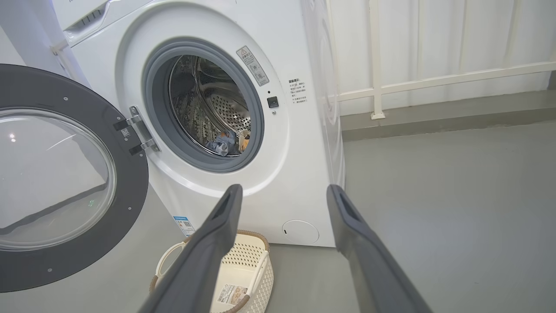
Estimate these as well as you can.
- need distance the white railing seen at [434, 80] to pixel [48, 258]
Answer in centimeters. Digits only.
= 143.0
- From this vantage point, how far off is pixel [48, 258] in centimeters? Digits only.
= 40.6
- What's the distance between pixel [347, 283] and pixel [133, 88] in centimeters? Digits only.
= 70.5
- Does the gap between the lens and pixel [200, 131] exceed 40 cm?
= Yes.
- Compute the depth of pixel [347, 283] in camera coordinates. Answer in centimeters. Digits only.
= 49.9
- What is the Euclidean distance between pixel [342, 172] and pixel [200, 131] in centimeters? Digits only.
= 50.2
- What's the range from the camera to pixel [328, 147] in centimeters? Digits only.
= 46.8
- How far apart, point to point, are pixel [328, 147] and pixel [461, 224] in centimeters? Digits only.
= 44.6
